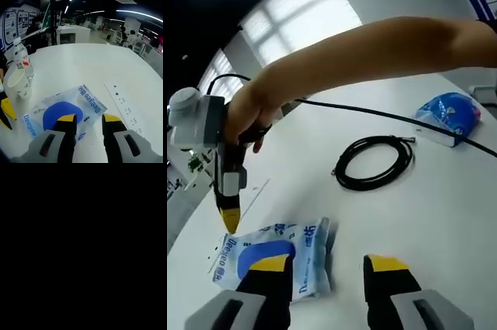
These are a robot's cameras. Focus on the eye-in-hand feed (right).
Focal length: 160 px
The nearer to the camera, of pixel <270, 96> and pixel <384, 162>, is pixel <270, 96>.
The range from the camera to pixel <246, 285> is 6 cm.
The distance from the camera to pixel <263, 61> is 227 cm.
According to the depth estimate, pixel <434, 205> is 16 cm from the camera.
